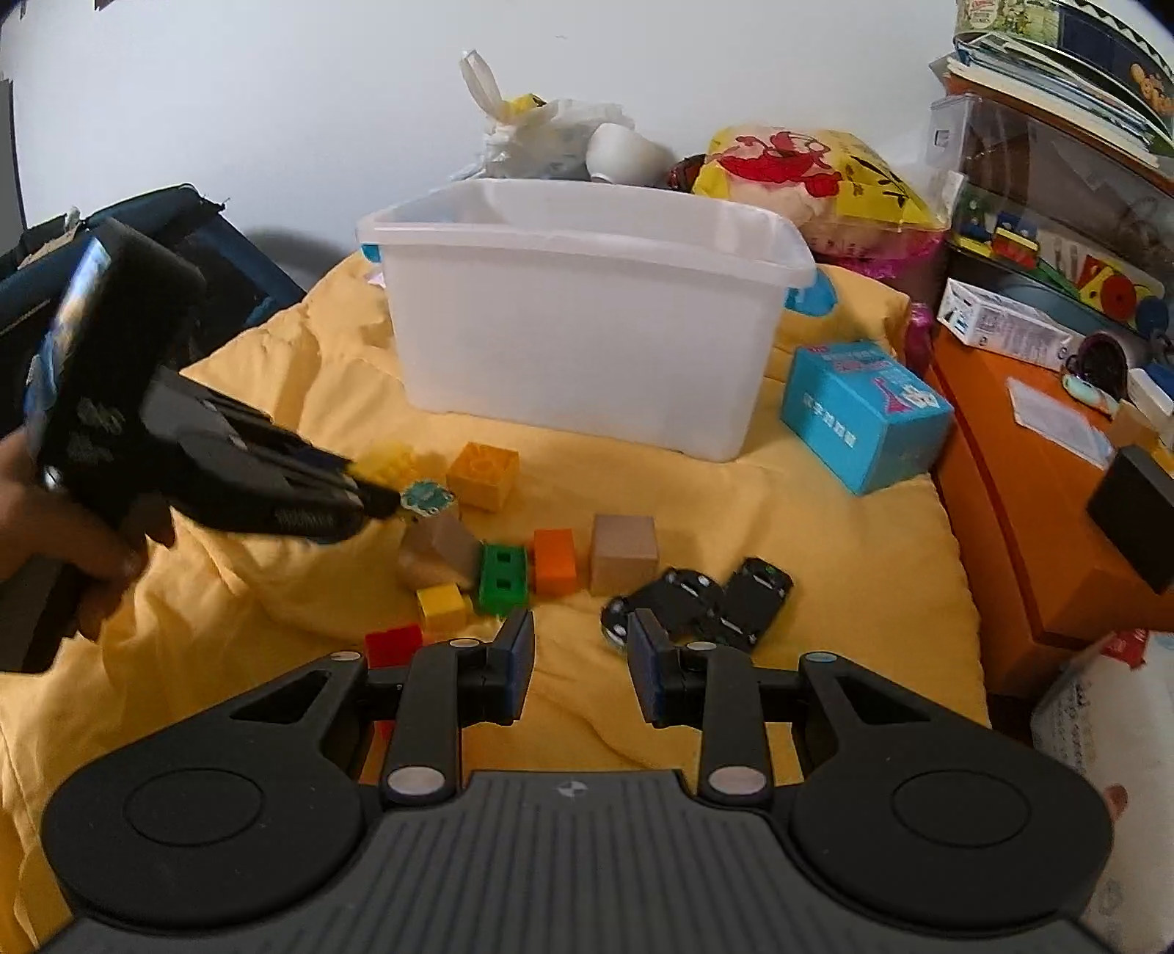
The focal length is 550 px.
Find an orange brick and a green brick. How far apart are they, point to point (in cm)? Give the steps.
Orange brick: pixel (555, 562), depth ≈ 26.1 cm
Green brick: pixel (503, 577), depth ≈ 25.4 cm
Difference across the image ≈ 2.5 cm
Depth difference = 26.1 − 25.4 = 0.7 cm
Total distance = √(difference across the image² + depth difference²) = √(2.5² + 0.7²) = 2.6 cm
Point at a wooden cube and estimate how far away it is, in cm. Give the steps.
Pixel: (622, 551)
Edge pixels: (590, 555), (659, 558)
Span in the image = √((659 − 590)² + (558 − 555)²) = 69 px
Real span ≈ 3.2 cm
Distance = focal length × real span ÷ span in the image = 550 × 3.2 ÷ 69 = 25.5 cm
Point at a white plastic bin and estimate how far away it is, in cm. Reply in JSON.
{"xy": [588, 331], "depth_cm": 31.0}
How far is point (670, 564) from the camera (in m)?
0.281
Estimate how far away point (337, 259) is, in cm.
91.7
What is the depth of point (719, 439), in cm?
34.1
